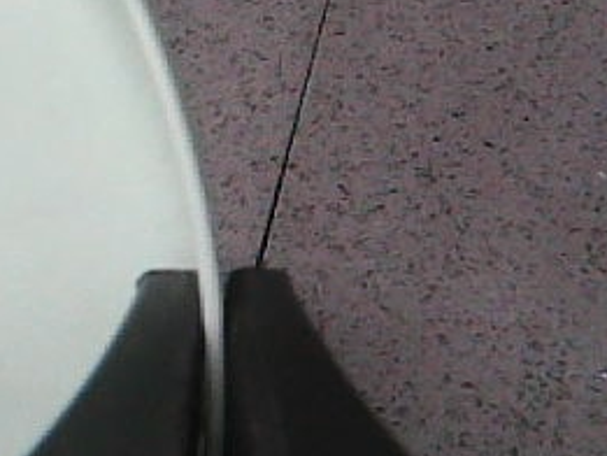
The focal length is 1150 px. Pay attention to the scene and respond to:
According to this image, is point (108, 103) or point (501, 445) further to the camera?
point (501, 445)

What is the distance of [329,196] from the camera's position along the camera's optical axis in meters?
0.38

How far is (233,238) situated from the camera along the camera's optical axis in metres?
0.36

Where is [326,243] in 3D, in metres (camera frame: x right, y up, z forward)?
(0.007, -0.004, 0.366)

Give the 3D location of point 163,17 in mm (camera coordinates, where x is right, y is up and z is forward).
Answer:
(-52, 78, 415)

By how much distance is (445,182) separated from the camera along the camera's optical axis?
1.255 ft

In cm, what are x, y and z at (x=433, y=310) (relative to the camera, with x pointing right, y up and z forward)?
(3.8, -2.4, 35.3)

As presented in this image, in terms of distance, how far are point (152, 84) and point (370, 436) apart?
0.181ft

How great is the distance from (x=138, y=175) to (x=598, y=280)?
256 mm

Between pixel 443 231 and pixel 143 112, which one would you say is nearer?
pixel 143 112

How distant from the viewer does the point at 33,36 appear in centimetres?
13.3

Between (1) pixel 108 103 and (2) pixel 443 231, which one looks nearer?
(1) pixel 108 103

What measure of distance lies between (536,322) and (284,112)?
0.11 m

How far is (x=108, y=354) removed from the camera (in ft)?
0.32

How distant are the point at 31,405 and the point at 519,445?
0.21 metres

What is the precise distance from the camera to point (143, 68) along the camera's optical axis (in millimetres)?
129

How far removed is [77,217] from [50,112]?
0.043ft

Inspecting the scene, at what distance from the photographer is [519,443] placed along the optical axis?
13.04 inches

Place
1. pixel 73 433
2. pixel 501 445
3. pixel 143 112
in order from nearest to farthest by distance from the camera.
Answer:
pixel 73 433 → pixel 143 112 → pixel 501 445

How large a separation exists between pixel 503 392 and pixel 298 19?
15.9cm

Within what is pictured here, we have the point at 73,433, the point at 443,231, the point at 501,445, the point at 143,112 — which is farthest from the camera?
the point at 443,231

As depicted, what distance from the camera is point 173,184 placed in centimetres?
13.2

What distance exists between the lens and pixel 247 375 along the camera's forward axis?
0.312 ft
